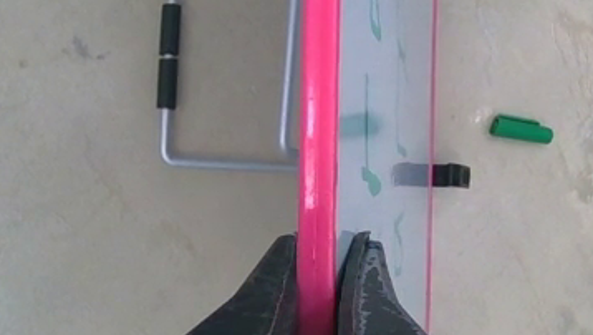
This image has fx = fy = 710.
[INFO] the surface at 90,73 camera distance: 37.2 cm.
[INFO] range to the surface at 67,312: 37.2 cm.
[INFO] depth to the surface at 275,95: 39.6 cm.
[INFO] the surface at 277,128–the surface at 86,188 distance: 10.3 cm.
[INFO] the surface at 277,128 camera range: 39.6 cm.
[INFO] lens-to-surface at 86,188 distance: 37.3 cm.
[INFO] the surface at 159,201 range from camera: 38.2 cm.
